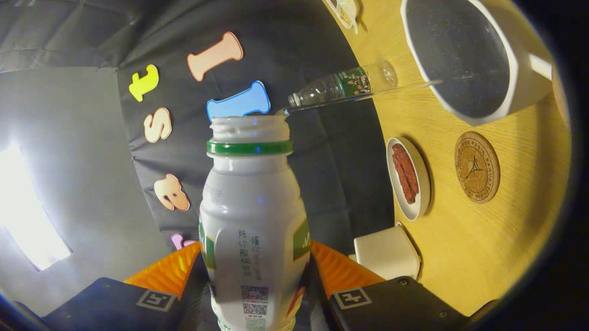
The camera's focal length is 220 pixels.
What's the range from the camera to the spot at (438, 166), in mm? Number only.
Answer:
286
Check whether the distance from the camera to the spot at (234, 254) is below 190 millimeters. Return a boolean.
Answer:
true
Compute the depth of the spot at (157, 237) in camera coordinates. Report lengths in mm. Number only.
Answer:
1375
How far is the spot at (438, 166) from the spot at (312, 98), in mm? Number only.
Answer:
274
